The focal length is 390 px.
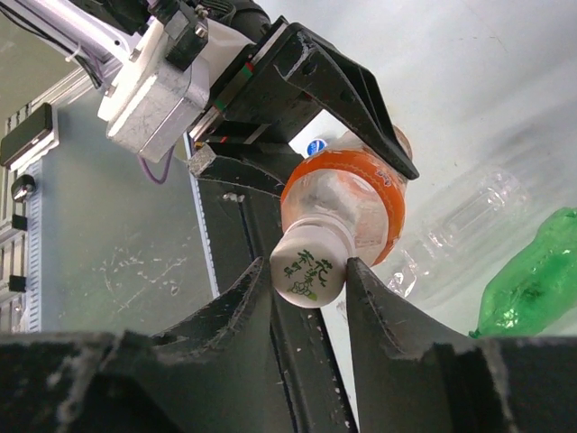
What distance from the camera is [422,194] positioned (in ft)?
1.393

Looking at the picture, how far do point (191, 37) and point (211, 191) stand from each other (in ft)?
1.402

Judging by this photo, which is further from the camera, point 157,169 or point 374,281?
point 157,169

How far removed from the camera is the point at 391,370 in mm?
68

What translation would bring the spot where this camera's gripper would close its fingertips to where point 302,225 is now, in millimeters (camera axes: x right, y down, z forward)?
(-3, -14, 2)

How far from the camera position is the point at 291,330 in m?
0.448

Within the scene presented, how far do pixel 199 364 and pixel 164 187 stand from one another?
22.95 inches

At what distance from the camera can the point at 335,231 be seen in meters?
0.154

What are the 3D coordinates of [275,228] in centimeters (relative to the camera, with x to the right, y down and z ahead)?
(-1.6, 1.6, 50.0)

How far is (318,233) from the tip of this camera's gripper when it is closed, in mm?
13

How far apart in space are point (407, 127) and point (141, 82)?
36.9cm

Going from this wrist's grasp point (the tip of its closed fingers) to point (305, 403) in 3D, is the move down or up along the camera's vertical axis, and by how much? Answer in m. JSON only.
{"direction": "down", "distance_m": 0.184}

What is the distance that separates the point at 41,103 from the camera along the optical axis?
84.9cm

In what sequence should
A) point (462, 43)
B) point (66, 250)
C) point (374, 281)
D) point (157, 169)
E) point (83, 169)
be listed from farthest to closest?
point (83, 169) → point (66, 250) → point (157, 169) → point (462, 43) → point (374, 281)

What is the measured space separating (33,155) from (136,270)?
0.414 metres

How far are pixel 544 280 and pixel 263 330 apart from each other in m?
0.289

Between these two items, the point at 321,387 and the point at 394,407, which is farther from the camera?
the point at 321,387

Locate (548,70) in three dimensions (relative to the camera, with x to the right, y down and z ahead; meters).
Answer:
(0.281, -0.157, 0.399)

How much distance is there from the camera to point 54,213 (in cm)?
72.4

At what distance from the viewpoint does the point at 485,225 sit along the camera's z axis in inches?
15.14

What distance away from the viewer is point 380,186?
0.612 feet

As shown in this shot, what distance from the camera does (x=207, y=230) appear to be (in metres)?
0.546

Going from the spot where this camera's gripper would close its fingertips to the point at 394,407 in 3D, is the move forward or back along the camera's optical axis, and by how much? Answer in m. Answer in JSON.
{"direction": "back", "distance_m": 0.082}

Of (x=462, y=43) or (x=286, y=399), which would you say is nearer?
(x=286, y=399)

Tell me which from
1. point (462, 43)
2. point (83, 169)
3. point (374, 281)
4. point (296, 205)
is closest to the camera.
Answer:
point (374, 281)

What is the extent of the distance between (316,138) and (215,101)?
0.311m

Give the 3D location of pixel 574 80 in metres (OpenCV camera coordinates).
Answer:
(0.299, -0.142, 0.384)
